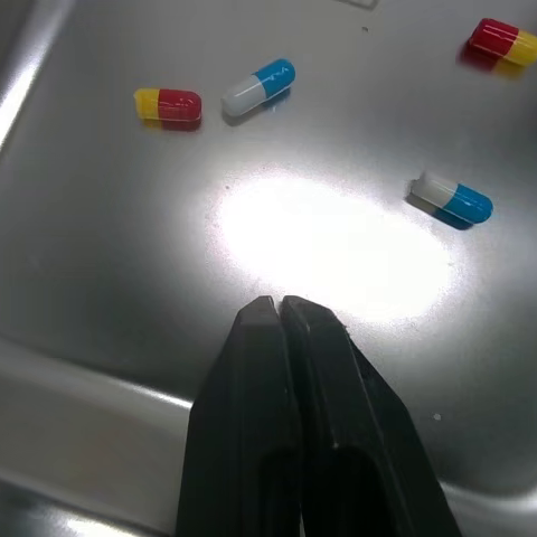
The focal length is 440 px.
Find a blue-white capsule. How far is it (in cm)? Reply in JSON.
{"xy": [264, 84], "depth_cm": 11.4}
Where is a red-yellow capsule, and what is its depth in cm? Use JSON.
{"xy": [495, 38], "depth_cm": 11.8}
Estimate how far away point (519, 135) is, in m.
0.12
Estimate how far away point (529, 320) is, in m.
0.11
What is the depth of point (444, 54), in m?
0.12
